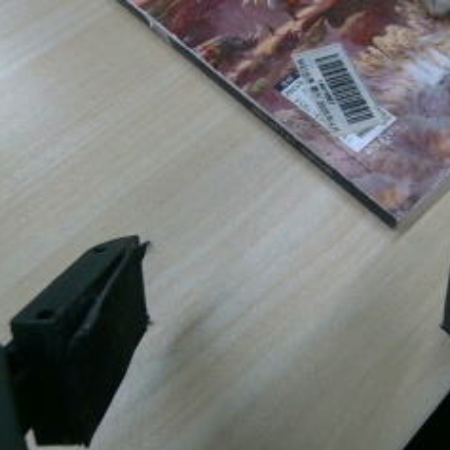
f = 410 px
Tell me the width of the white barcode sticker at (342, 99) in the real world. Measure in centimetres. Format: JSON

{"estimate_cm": 1.9}

